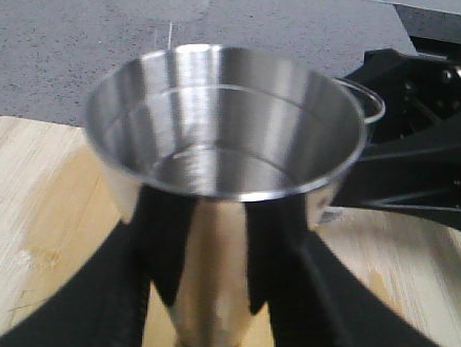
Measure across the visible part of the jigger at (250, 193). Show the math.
True size ≈ 3.9 cm
Edges: (132, 234), (358, 156)
Apparent size = √((358 − 132)² + (234 − 156)²) = 239 px
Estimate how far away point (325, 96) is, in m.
0.099
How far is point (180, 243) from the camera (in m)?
0.079
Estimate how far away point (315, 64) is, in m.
0.487
